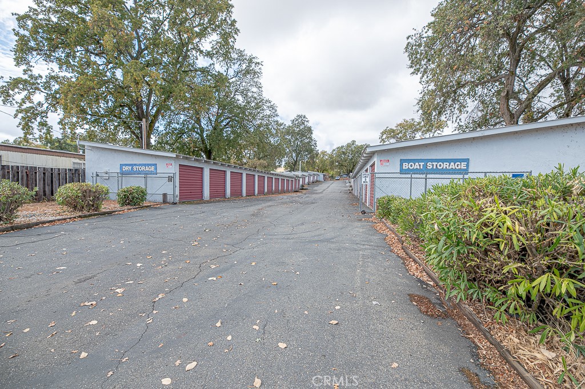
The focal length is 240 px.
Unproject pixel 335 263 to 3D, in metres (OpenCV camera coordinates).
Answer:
(0.76, 1.22, 4.32)

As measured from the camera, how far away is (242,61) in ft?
86.4

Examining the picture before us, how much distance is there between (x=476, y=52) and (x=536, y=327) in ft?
43.5

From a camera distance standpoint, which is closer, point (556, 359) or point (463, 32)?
point (556, 359)

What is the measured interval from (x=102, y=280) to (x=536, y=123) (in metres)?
12.7

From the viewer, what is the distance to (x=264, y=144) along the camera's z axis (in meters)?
29.4

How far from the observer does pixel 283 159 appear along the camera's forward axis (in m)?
62.8

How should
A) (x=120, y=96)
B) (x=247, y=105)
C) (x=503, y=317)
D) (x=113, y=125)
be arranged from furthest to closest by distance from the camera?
(x=247, y=105), (x=113, y=125), (x=120, y=96), (x=503, y=317)

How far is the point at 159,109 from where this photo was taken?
2084 cm

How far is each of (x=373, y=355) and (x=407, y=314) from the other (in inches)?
34.1

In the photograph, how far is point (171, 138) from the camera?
82.9 feet

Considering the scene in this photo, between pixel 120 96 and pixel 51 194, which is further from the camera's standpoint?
pixel 120 96

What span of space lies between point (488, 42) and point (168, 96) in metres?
20.2

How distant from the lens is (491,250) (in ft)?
7.19

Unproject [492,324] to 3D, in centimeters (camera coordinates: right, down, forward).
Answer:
(195, 127, 237)

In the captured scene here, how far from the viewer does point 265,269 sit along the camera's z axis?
3.99 m

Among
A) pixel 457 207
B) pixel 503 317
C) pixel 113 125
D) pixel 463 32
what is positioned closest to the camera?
pixel 503 317

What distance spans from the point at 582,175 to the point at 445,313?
188 cm

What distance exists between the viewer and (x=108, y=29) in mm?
15445

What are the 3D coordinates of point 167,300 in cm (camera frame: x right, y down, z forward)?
(-155, 131, 301)

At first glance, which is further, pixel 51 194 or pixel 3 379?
pixel 51 194

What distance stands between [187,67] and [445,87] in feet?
66.6

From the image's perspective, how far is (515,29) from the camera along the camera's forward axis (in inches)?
469
